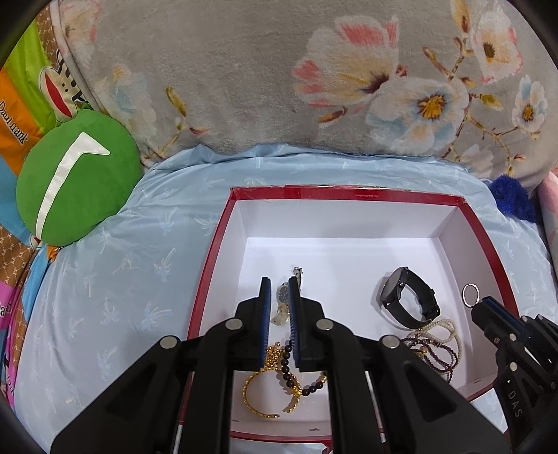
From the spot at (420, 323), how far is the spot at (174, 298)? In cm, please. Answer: 30.3
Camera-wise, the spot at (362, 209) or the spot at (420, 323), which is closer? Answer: spot at (420, 323)
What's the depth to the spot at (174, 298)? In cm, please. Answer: 24.8
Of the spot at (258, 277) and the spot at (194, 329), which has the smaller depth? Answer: spot at (194, 329)
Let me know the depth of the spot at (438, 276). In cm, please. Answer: 24.2
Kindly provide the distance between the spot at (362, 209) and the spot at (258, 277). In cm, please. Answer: 15.8
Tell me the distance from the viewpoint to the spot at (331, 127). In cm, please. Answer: 37.0
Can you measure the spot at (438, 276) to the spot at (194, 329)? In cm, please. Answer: 31.3
